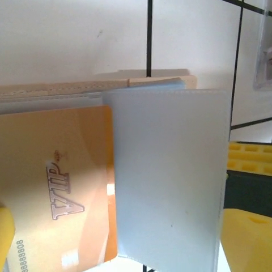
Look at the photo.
How far left or right should I steer the arm to line up with the gold credit card @ (46, 187), in cm?

Left 3.0 cm

the 3d offset from hand to the open card holder @ (46, 89) in hand frame
(in cm)

Left 3.1 cm; up 4.7 cm; forward 3.0 cm

How much more must the gripper move forward for its fingers to be level with the gold credit card @ (46, 187), in cm?

0.8 cm

